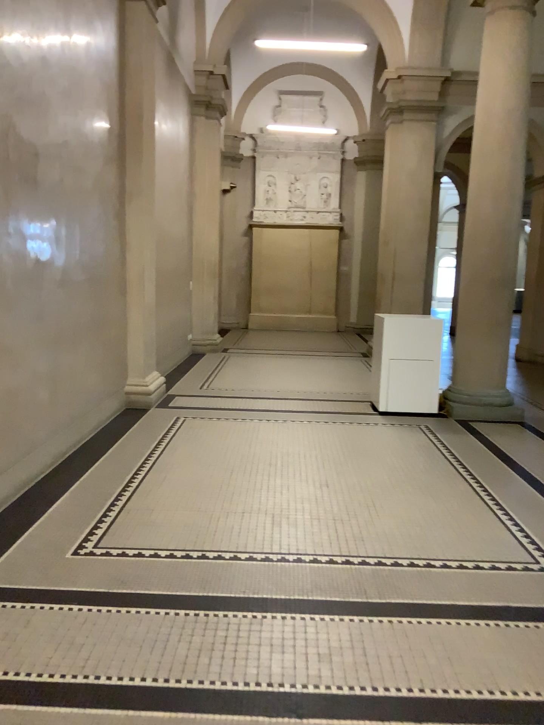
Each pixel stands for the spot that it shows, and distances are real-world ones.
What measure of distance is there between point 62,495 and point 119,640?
1614 mm

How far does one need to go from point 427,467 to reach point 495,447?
86 cm

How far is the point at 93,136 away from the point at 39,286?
1.54 metres

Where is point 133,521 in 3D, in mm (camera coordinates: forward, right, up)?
(3348, -783, -900)

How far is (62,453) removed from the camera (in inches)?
175

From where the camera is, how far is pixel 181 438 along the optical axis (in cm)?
493

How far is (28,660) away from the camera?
7.05 feet

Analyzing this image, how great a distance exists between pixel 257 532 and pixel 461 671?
52.7 inches

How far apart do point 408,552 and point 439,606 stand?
49 cm

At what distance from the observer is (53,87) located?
3.97m

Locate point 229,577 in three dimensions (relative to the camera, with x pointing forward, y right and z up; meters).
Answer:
(2.76, -0.20, -1.00)

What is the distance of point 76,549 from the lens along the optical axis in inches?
118

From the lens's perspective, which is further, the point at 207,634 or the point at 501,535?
the point at 501,535

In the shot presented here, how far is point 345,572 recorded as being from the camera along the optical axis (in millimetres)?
2836

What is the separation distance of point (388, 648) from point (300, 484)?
5.76 feet

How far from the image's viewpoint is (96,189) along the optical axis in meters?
4.90

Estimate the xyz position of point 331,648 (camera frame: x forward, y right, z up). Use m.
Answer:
(2.27, 0.22, -1.09)

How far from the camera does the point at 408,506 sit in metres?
3.66

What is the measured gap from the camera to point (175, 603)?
2.53m
